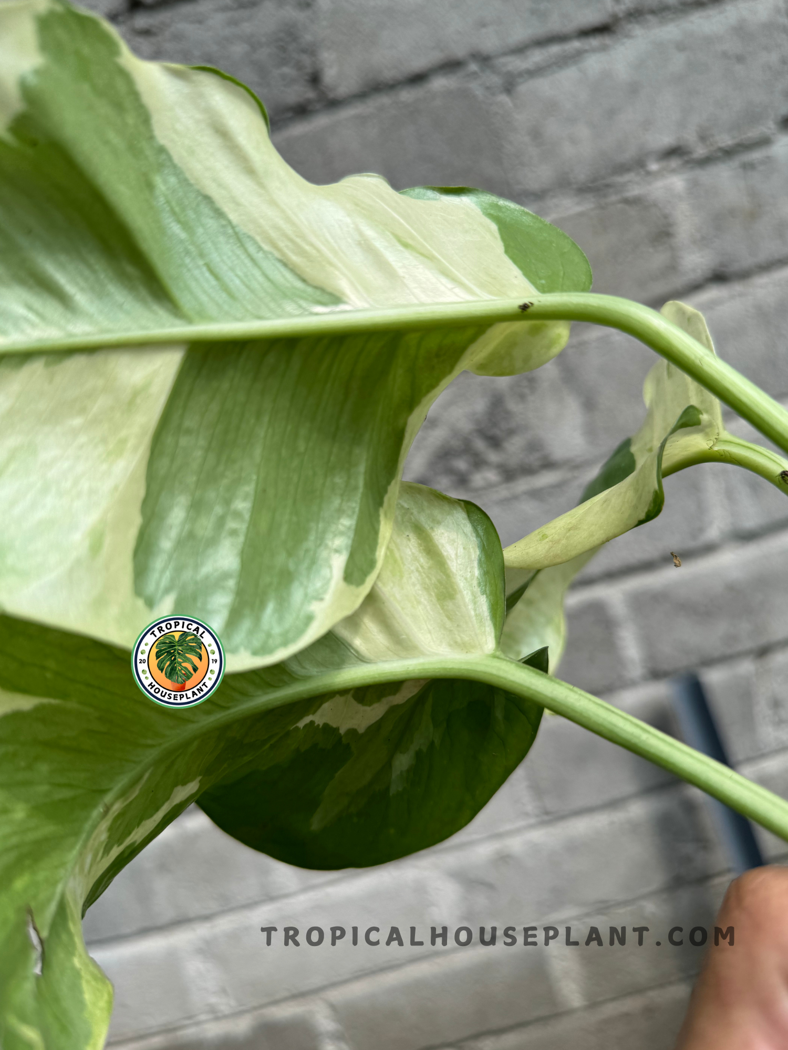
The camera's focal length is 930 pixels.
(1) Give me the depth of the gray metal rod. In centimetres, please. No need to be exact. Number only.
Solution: 36
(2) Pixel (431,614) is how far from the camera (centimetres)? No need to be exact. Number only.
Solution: 16
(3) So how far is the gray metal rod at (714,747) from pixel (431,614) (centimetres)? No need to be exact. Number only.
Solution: 24
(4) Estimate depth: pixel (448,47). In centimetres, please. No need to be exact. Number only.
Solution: 32
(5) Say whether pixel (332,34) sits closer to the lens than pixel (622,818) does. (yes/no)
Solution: yes
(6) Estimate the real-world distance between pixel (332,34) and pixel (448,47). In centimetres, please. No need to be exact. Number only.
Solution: 4
